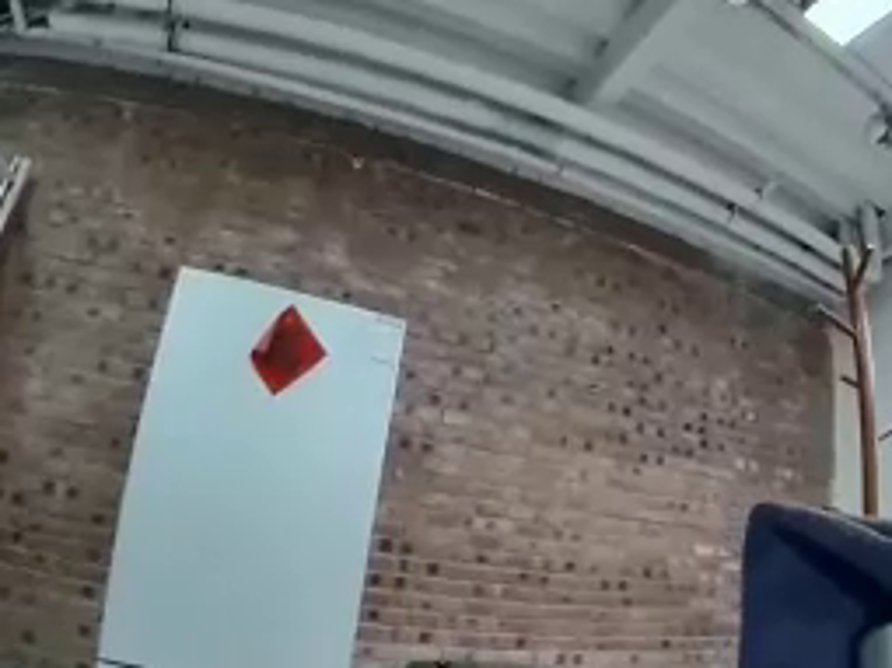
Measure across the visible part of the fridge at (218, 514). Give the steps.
Physical size ≈ 53.1 cm
Opposite edges: (119, 498), (371, 540)
Apparent size = √((371 − 119)² + (540 − 498)²) = 255 px
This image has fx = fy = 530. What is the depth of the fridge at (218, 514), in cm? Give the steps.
Depth = focal length × physical size / apparent size = 530 × 53.1 / 255 = 110.4 cm
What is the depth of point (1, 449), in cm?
140.7
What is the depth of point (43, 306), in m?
1.51
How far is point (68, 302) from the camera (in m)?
1.54
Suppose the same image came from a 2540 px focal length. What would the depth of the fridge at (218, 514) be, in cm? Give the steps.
Depth = focal length × physical size / apparent size = 2540 × 53.1 / 255 = 528.9 cm
